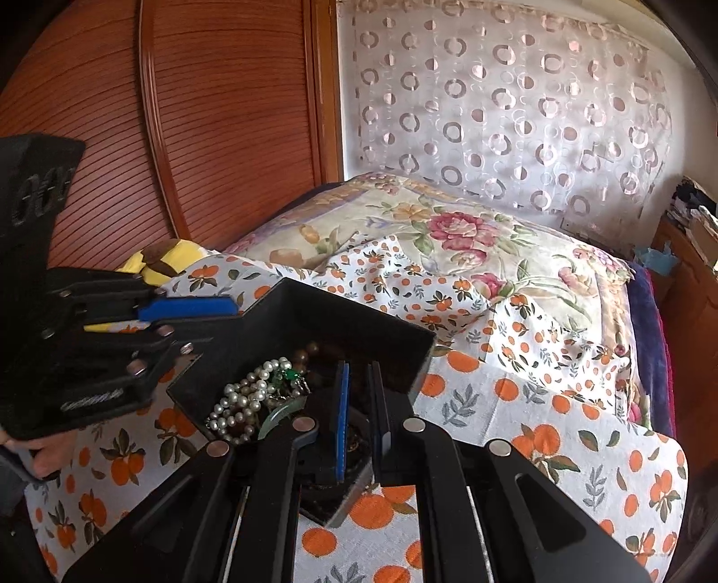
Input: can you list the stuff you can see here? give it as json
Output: ["black gripper", "handheld gripper device", "hand", "black box", "pearl-like beads", "brown beads", "green ring-shaped item", "orange fruit print cloth", "floral bedding", "curtain", "reddish-brown slatted doors", "yellow and dark item", "wooden furniture"]
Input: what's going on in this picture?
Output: a black gripper is reaching into a dark open box of beads and jewelry that sits on a fruit-print cloth in a bedroom, with another gripper-like device held at the left.
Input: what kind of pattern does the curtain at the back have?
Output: it's covered in rings and round dots on a pale background.
Input: Please compute the straight-line distance between the spot at <512, 208> and the point at <292, 374>. Measure in inches. Format: JSON
Output: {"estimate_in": 76.8}
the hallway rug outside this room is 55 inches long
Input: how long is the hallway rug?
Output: 55 inches
